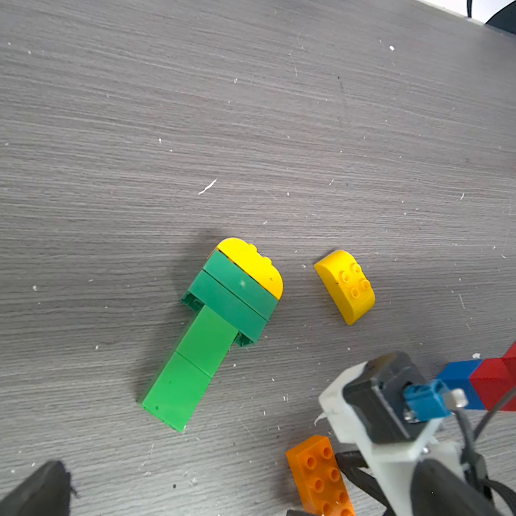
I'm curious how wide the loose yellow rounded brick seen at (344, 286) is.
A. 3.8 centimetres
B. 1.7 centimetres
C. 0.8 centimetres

A.

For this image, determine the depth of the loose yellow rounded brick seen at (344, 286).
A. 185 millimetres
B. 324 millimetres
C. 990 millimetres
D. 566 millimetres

B.

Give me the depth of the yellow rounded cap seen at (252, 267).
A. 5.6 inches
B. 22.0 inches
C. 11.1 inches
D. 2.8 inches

C.

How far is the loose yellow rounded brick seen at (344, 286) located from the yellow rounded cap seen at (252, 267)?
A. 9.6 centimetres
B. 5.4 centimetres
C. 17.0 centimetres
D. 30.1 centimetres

A.

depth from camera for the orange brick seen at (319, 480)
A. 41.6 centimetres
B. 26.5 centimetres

B.

